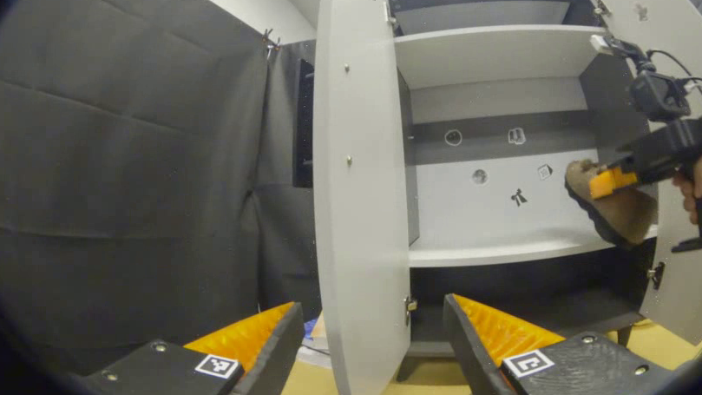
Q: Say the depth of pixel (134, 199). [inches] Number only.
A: 27.6
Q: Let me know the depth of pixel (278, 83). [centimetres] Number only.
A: 122.8
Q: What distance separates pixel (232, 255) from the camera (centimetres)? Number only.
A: 102.3
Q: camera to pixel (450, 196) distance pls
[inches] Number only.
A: 25.9
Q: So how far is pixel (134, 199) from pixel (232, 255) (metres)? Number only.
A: 0.460
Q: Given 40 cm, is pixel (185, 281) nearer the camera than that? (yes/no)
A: No
